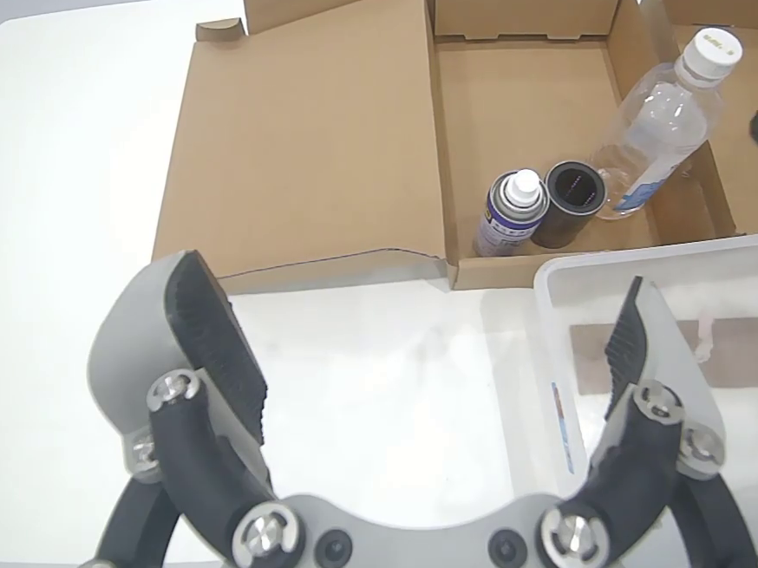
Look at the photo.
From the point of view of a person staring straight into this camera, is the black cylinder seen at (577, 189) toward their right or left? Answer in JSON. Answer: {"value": "left"}
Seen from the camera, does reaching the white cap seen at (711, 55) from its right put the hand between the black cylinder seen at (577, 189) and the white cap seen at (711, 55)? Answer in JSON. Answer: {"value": "no"}
